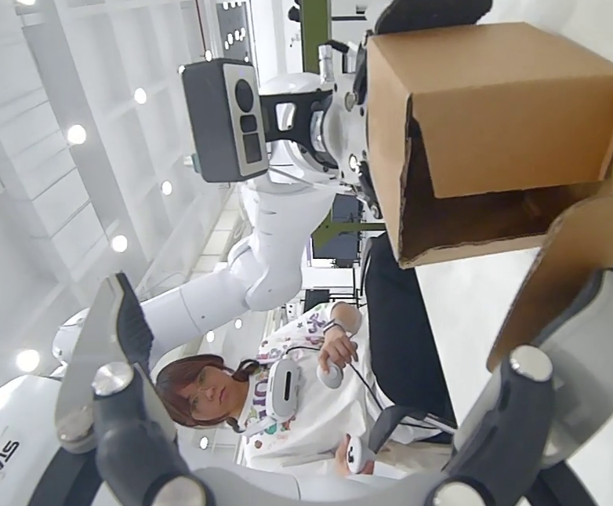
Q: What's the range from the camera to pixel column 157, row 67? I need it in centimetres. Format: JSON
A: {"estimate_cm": 624.3}
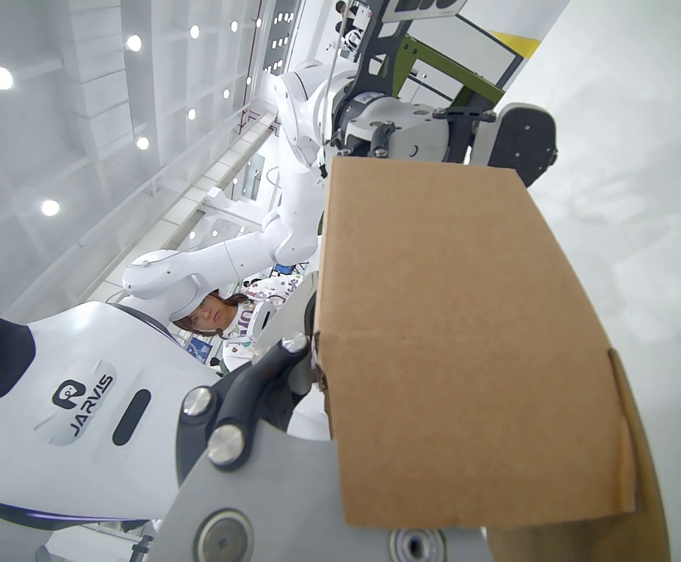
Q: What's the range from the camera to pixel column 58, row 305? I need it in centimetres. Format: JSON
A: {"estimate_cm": 379.5}
